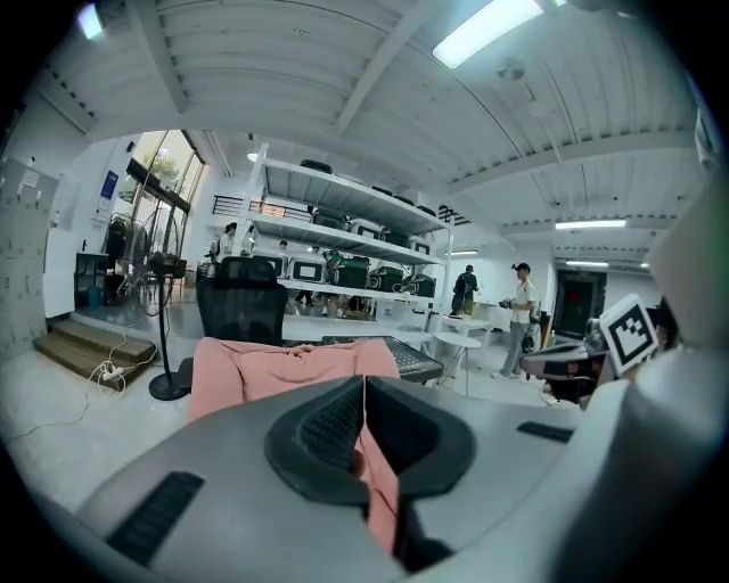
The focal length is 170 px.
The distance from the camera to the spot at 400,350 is 3.9 feet.
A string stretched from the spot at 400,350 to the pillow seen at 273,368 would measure 3.0 feet.
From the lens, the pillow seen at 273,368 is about 1.5 feet away.
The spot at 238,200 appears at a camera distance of 17.9 feet.
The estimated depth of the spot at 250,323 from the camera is 2.9 feet.
